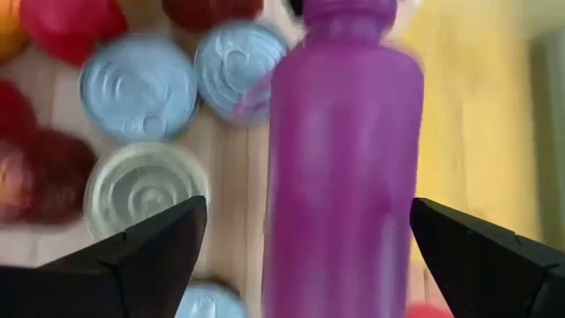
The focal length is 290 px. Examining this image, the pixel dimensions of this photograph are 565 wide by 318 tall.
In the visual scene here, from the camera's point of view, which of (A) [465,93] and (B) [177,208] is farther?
(A) [465,93]

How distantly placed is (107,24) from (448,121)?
32.5 cm

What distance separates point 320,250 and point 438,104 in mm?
260

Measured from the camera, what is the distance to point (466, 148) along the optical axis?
30.3 centimetres

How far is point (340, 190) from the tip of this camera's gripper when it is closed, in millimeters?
14

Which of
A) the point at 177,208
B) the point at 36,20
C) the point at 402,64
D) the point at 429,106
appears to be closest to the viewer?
the point at 177,208

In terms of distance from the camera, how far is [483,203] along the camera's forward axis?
300mm

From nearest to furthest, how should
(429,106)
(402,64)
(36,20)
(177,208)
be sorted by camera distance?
(177,208) → (402,64) → (36,20) → (429,106)

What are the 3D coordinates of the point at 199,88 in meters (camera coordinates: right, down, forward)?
(-0.067, -0.058, 0.234)

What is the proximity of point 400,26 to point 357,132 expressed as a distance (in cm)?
25.6

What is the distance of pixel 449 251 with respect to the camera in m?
0.09

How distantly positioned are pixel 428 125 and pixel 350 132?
22.9 cm

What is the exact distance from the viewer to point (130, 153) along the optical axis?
0.21m

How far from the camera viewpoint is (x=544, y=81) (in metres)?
0.32

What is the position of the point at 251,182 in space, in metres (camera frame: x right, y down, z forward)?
(-0.029, 0.021, 0.263)

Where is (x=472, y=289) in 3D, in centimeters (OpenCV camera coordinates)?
(5.1, 3.5, 7.7)

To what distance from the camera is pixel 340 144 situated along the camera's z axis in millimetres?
111

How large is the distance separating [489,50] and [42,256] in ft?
1.57

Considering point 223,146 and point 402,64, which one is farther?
point 223,146

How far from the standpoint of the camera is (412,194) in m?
0.12

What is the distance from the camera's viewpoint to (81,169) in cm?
19.8

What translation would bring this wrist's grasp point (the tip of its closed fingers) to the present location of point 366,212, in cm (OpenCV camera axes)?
(2.2, 0.2, 0.1)

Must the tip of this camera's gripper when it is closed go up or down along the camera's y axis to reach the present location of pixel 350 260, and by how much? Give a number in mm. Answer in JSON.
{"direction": "down", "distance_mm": 20}

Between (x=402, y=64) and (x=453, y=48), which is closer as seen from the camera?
(x=402, y=64)

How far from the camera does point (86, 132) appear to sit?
0.24 meters

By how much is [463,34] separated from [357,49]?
0.28 metres

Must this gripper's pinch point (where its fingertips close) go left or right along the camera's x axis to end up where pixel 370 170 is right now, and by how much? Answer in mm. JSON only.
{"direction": "right", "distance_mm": 23}
